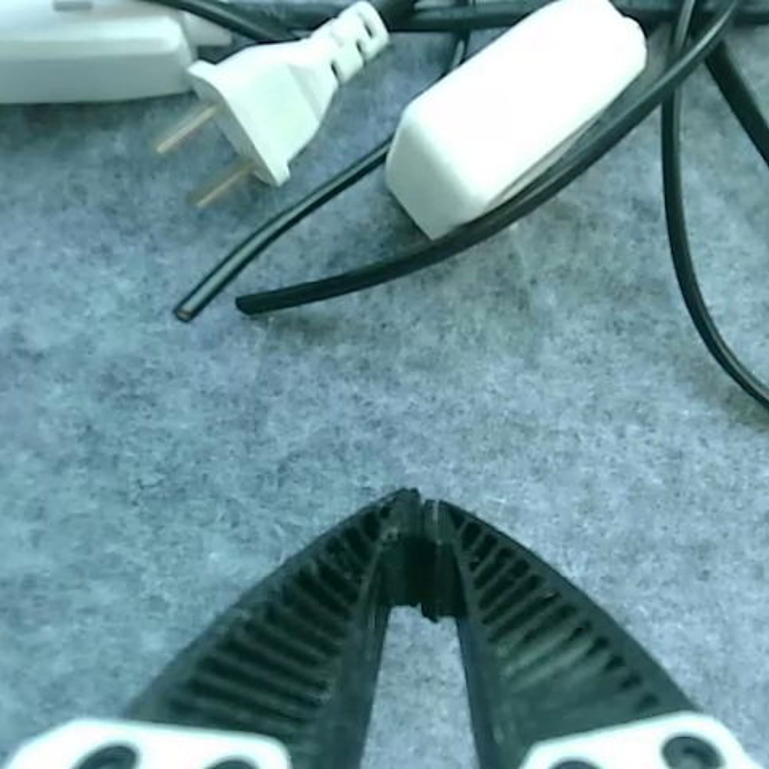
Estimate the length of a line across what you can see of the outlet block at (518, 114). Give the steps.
Actual size ≈ 2.3 cm
Opposite edges: (475, 55), (554, 162)
Size in the image = sqrt((554 - 475)^2 + (162 - 55)^2) = 133 px
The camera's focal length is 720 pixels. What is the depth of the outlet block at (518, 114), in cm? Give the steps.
Depth = focal length * actual size / size in the image = 720 * 2.3 / 133 = 12.5 cm
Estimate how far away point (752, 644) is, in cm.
14.6
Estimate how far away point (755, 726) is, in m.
0.14
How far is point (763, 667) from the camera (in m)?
0.14
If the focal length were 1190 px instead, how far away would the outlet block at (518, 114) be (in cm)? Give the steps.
Depth = focal length * actual size / size in the image = 1190 * 2.3 / 133 = 20.6 cm
